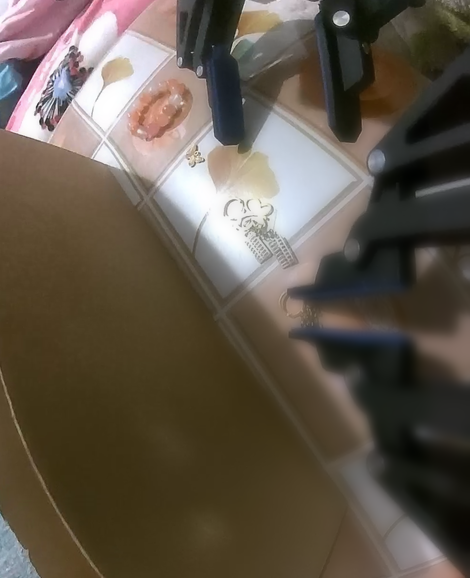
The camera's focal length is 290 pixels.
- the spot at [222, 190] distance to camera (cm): 15.4
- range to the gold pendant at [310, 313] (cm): 12.8
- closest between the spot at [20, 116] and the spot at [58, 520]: spot at [58, 520]
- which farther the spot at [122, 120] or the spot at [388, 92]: spot at [122, 120]
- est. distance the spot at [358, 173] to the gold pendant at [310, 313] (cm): 7.0
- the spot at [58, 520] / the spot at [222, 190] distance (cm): 28.4
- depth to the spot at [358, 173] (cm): 11.8
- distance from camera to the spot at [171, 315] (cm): 12.4
